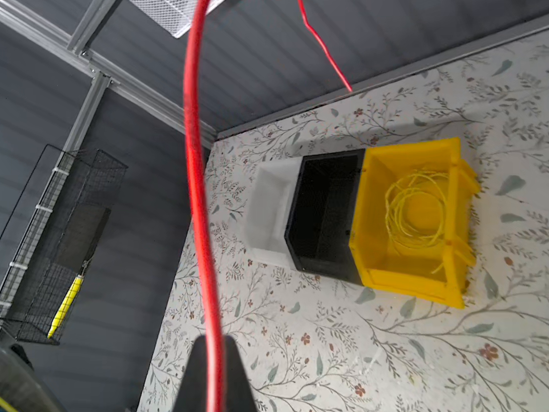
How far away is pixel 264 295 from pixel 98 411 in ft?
1.73

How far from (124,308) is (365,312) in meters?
0.62

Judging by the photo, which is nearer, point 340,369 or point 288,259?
point 340,369

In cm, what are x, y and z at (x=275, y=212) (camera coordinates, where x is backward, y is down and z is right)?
(-71.7, 0.9, -0.4)

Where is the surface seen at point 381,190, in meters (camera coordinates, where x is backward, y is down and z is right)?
(-0.524, -0.025, 0.150)

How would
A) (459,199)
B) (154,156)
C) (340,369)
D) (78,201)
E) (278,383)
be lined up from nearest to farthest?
(459,199), (340,369), (278,383), (78,201), (154,156)

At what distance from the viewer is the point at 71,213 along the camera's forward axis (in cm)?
73.2

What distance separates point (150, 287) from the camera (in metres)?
0.91

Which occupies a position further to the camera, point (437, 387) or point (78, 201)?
point (78, 201)

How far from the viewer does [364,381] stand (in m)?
0.51

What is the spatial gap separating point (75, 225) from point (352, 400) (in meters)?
0.61

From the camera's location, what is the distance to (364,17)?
1.846ft

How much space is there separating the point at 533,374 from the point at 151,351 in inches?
31.79

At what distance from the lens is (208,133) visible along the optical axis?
1027 millimetres

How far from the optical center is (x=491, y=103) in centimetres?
50.9

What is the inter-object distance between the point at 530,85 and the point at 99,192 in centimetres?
84.4

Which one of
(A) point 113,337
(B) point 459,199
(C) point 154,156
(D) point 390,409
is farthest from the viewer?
(C) point 154,156

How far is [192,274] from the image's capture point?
85.9 centimetres

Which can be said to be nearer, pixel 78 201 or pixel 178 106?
pixel 78 201

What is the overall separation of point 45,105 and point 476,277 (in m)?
0.88

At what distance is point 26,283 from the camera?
68.0 centimetres

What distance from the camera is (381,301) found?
1.717 feet

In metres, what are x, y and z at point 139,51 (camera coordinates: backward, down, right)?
(-0.735, -0.351, -0.327)
